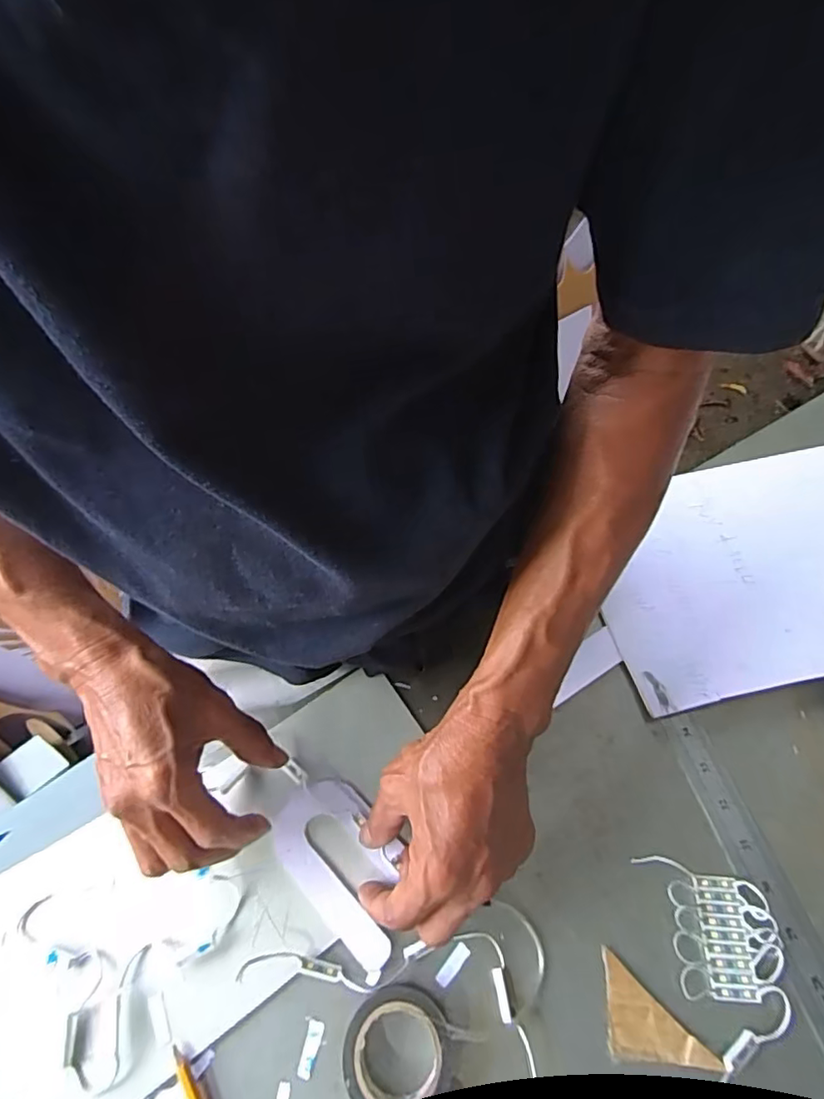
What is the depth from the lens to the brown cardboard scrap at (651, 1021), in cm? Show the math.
Opposite edges: (601, 948), (725, 1071)
Actual span across the line of sight ≈ 10.3 cm
Span in the image = √((725 - 601)² + (1071 - 948)²) = 175 px
Focal length ≈ 560 px
Distance from the camera = focal length · actual span / span in the image = 560 · 10.3 / 175 = 33.0 cm
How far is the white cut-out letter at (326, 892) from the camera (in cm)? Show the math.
Opposite edges: (282, 807), (391, 956)
Actual span across the line of sight ≈ 12.0 cm
Span in the image = √((391 - 282)² + (956 - 807)²) = 185 px
Distance from the camera = focal length · actual span / span in the image = 560 · 12.0 / 185 = 36.3 cm
